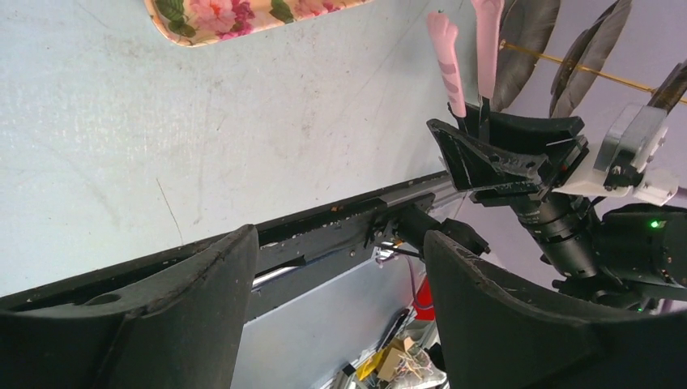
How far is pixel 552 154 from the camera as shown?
29.7 centimetres

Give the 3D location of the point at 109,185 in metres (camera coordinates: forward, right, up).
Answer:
(0.242, -0.166, 0.007)

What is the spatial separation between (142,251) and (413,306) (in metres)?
0.884

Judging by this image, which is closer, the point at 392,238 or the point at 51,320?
the point at 51,320

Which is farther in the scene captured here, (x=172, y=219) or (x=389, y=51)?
(x=389, y=51)

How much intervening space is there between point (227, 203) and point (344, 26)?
0.653 ft

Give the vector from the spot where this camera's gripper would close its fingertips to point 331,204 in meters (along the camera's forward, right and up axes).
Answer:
(0.327, -0.017, 0.005)

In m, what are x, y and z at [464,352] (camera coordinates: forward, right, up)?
(0.101, 0.035, -0.046)

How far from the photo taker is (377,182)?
520mm

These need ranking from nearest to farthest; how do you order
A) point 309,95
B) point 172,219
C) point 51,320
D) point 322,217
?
point 51,320, point 172,219, point 309,95, point 322,217

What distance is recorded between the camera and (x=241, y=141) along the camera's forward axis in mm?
305

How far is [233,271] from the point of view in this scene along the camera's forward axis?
4.52 inches

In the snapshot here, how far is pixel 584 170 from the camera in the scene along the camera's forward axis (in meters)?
0.275

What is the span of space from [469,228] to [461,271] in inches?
19.15

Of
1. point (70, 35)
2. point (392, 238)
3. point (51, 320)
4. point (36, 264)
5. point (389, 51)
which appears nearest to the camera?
point (51, 320)

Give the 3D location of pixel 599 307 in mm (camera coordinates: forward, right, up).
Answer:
(70, 51, -23)

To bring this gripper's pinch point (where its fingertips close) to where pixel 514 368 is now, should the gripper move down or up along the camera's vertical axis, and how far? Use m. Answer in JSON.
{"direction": "down", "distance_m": 0.018}

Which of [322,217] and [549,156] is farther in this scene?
[322,217]

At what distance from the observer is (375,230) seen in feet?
1.860

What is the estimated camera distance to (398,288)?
2.851 feet

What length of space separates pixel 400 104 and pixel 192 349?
16.66 inches

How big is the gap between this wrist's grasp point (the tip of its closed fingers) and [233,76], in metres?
0.184

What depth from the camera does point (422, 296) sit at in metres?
0.998

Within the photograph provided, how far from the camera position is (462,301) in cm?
10.3

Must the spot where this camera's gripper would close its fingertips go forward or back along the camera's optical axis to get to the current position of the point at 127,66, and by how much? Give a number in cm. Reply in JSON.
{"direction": "forward", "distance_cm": 6.5}

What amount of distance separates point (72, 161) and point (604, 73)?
81.7 cm
